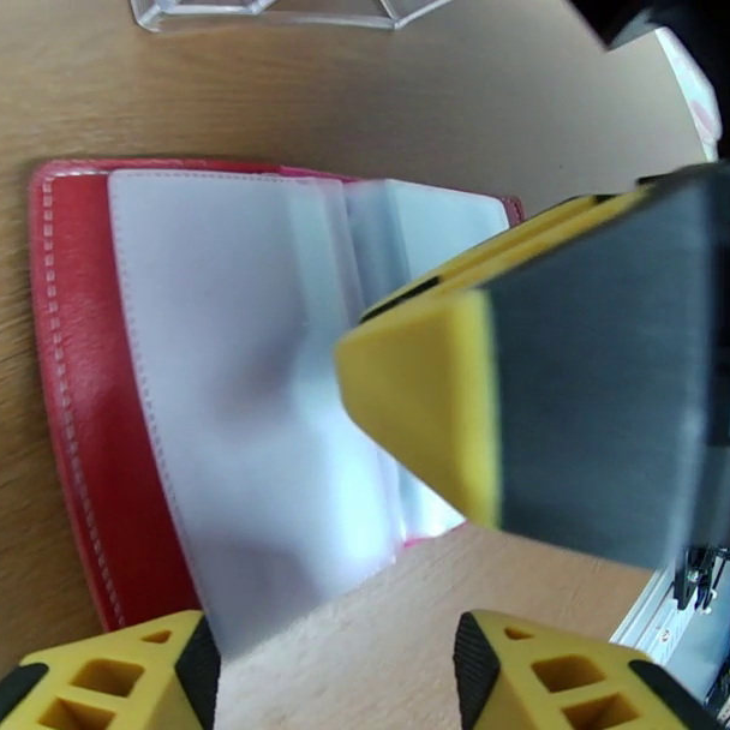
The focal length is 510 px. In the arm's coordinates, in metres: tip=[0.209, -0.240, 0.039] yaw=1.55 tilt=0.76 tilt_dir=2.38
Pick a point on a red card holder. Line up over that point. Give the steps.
Red card holder: pixel (135, 566)
Going straight down, the gripper lands at: (295, 587)
Gap right in the image ≈ -0.038 m
Gap up in the image ≈ 0.010 m
Image right, in the arm's axes = (cos(yaw), sin(yaw)) = (cos(1.55), sin(1.55)) = (0.021, 1.000)
Image up, in the arm's axes = (-sin(yaw), cos(yaw)) = (-1.000, 0.021)
Move = gap right · image right + gap up · image up = -0.038 · (0.021, 1.000) + 0.010 · (-1.000, 0.021) = (-0.011, -0.038) m
New position = tip + move = (0.209, -0.240) + (-0.011, -0.038) = (0.198, -0.278) m
Length of the move = √((-0.011)² + (-0.038)²) = 0.040 m
Lined up before the move (within 0.02 m)? 0.040 ≥ 0.02, so no
